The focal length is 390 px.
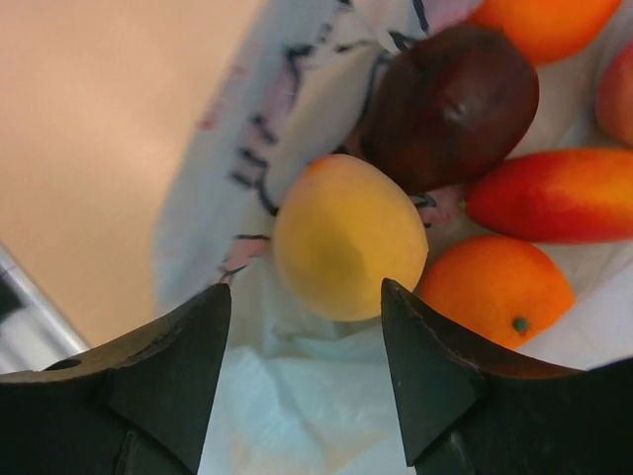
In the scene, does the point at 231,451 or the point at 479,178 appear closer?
the point at 479,178

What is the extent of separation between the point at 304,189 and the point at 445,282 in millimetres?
84

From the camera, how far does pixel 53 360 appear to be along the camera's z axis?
261 mm

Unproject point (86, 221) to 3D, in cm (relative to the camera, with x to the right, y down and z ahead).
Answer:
(-15.1, -1.3, 25.2)

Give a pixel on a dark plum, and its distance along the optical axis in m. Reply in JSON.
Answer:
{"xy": [455, 99], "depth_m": 0.166}

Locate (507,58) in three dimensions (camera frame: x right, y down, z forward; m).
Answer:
(0.080, -0.077, 0.163)

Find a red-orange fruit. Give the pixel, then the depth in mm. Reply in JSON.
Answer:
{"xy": [554, 193], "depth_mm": 174}

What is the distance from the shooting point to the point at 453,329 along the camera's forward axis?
0.314 feet

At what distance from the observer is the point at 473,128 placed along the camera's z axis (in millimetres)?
169

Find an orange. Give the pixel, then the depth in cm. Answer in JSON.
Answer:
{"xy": [499, 287], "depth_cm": 18.1}

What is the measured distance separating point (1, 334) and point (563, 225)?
34.6 cm

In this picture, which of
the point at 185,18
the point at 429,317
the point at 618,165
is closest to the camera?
the point at 429,317

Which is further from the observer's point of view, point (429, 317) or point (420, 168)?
point (420, 168)

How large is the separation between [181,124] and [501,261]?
0.200 metres

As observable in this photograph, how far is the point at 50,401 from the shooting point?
5.1 cm

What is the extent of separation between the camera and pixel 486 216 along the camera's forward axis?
0.198 meters

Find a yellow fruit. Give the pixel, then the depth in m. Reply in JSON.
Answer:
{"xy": [346, 238], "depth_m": 0.172}

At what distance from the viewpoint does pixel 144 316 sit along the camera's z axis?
25.7 centimetres

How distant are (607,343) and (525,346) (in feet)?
0.171

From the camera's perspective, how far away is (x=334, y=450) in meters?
0.247

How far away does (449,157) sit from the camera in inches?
7.03
